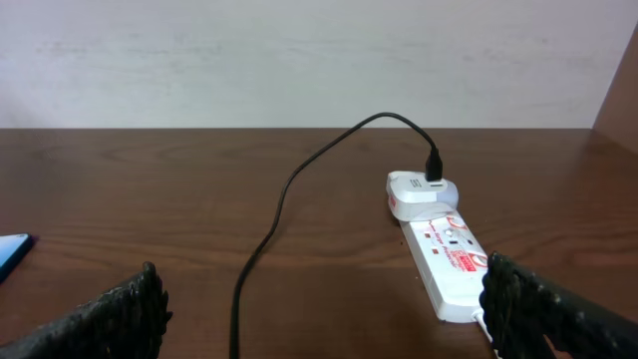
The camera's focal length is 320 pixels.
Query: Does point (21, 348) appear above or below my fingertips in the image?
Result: below
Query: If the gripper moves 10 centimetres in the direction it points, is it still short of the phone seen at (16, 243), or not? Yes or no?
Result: yes
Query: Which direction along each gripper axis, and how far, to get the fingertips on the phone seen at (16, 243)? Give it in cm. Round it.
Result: 31 left, then 13 down, then 20 forward
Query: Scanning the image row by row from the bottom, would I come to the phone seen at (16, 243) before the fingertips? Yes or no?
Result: no
